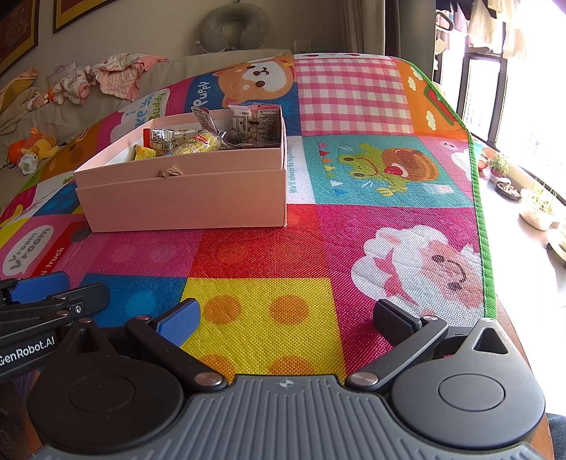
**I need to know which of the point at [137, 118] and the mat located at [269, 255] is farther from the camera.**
The point at [137, 118].

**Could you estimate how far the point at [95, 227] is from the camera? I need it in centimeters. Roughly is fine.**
21 cm.

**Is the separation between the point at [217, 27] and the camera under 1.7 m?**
Yes.

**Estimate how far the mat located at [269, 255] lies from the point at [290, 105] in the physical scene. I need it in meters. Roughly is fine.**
0.31 m.

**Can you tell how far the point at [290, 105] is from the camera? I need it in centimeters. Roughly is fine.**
40 cm.

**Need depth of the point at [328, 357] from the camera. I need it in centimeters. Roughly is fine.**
13 cm.

